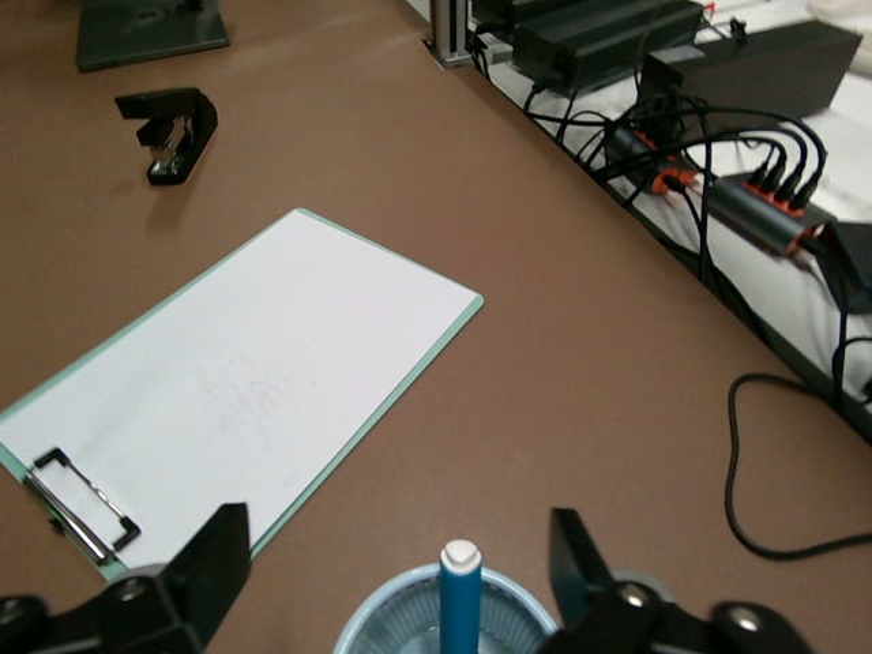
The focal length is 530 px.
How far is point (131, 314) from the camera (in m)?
0.434
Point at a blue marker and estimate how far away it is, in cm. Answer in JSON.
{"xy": [461, 557], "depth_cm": 18.8}
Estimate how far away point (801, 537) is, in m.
0.302
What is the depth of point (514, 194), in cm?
52.8
